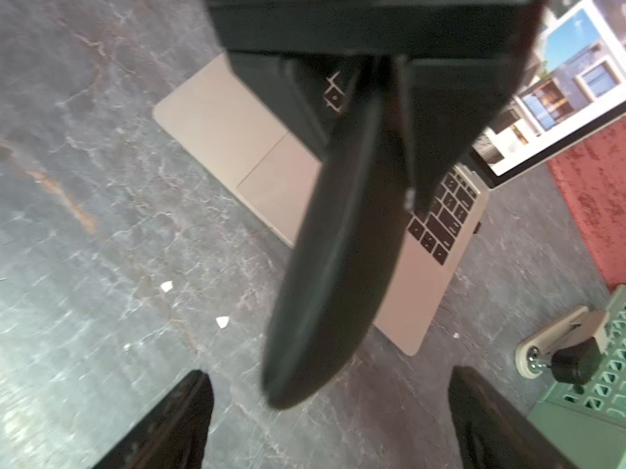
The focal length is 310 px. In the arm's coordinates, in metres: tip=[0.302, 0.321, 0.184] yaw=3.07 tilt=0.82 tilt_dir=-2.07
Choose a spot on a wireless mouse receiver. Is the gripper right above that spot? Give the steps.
Wireless mouse receiver: at (476, 227)
Where the gripper would land: (243, 334)
Error right in the image ≈ 0.259 m
Error up in the image ≈ 0.104 m
Image right, in the arm's axes = (cos(yaw), sin(yaw)) = (cos(3.07), sin(3.07)) = (-0.997, 0.072)
Image up, in the arm's axes = (-sin(yaw), cos(yaw)) = (-0.072, -0.997)
Move = error right × image right + error up × image up = 0.259 × (-0.997, 0.072) + 0.104 × (-0.072, -0.997) = (-0.266, -0.085) m
Goal = tip + move = (0.302, 0.321) + (-0.266, -0.085) = (0.036, 0.236) m
Distance to move = √((-0.266)² + (-0.085)²) = 0.279 m
Lined up (within 0.02 m)? 0.279 ≥ 0.02, so no
